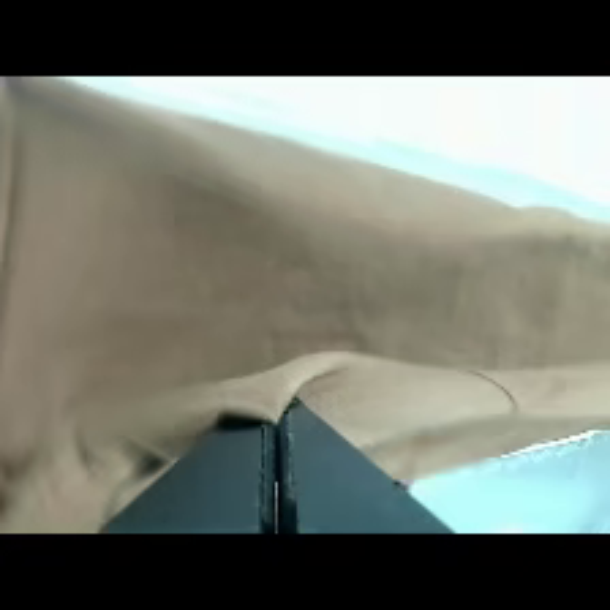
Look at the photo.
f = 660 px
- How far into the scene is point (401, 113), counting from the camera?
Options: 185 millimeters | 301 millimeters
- 301 millimeters
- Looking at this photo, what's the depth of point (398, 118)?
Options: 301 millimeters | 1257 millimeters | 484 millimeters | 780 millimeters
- 301 millimeters
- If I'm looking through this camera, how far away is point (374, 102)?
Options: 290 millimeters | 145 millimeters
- 290 millimeters
